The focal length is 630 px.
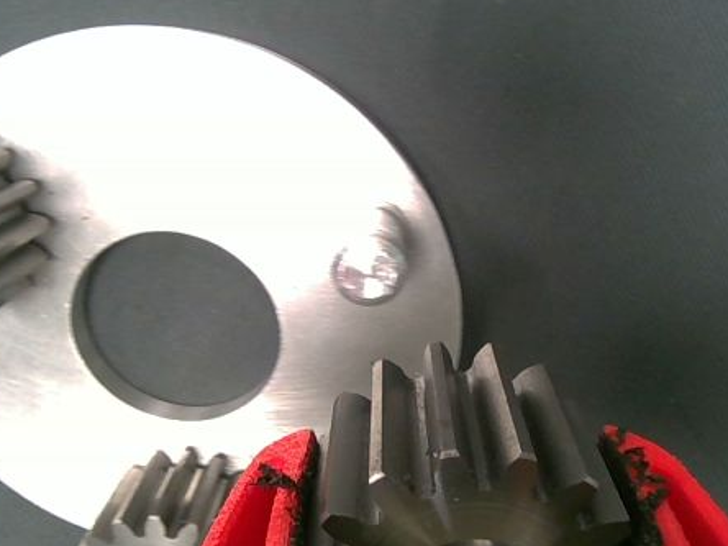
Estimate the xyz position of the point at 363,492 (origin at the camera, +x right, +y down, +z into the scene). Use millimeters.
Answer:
(0, 27, 77)

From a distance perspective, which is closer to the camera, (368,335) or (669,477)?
(669,477)

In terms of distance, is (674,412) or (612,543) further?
(674,412)

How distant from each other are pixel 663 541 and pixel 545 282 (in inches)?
3.67

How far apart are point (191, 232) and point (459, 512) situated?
0.098 m

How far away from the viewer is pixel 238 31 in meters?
0.139

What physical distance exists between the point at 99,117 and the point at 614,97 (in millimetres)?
114

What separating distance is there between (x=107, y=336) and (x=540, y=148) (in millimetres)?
119

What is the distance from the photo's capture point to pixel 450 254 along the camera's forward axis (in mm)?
149

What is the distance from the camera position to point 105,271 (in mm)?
160

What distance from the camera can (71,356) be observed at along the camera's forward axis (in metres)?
0.161

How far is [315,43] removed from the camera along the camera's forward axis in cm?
13.9

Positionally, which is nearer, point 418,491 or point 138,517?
point 418,491

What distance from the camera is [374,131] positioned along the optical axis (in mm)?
139

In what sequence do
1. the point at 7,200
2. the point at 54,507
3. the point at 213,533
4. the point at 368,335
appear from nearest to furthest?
the point at 213,533
the point at 7,200
the point at 368,335
the point at 54,507

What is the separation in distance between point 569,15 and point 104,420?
0.495 ft

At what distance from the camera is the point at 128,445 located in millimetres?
171

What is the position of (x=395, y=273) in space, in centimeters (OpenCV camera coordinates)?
(0.6, 0.0, 12.3)

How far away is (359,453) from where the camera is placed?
0.271ft

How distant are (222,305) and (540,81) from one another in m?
0.094

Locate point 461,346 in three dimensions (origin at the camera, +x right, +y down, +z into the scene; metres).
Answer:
(0.026, 0.019, 0.164)

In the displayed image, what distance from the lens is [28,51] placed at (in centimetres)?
13.6

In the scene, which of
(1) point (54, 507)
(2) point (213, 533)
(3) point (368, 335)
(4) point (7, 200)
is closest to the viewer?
(2) point (213, 533)
